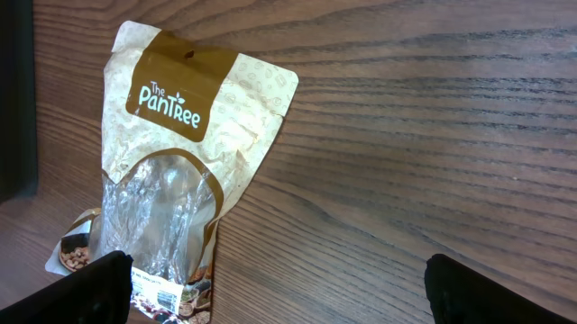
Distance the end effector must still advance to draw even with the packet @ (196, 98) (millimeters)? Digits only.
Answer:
115
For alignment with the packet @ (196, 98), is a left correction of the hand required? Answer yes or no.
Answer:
yes
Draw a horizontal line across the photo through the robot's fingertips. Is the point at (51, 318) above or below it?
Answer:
below
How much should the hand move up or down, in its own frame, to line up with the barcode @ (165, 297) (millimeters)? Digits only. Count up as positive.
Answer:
-112
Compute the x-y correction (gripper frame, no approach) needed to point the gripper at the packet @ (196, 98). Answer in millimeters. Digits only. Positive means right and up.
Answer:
[-58, 30]
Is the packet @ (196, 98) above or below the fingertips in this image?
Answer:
above
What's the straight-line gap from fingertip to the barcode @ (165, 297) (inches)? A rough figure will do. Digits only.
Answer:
7
